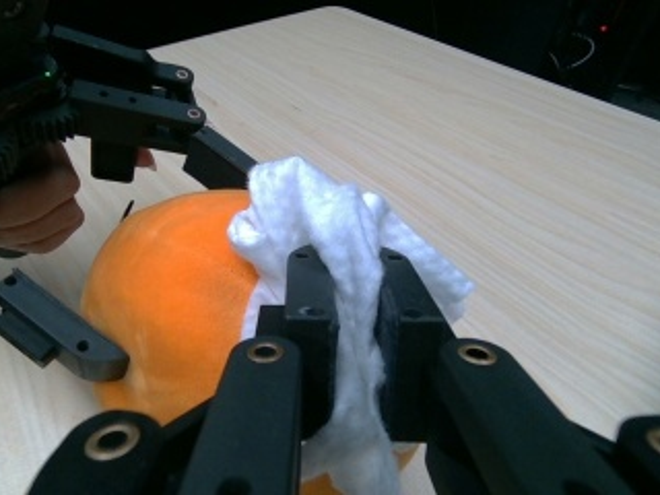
Of the spot at (203, 211) and the spot at (390, 137), nearest the camera position is the spot at (203, 211).
Between the spot at (349, 133) and the plush ball at (161, 289), the lens is nearest to the plush ball at (161, 289).
The z-distance from the camera to the spot at (234, 178) is 178 mm.
Straight-line distance, the spot at (551, 48) to the spot at (203, 211): 1606 mm.
Looking through the camera, the crumpled white wipe at (326, 207) is about 108 mm away.
The estimated depth of the spot at (551, 48) from the camera is 1428 mm.
Relative to the camera, the spot at (444, 427) sits at a depth of 69 mm.
The spot at (549, 372) is at a depth of 235 mm.
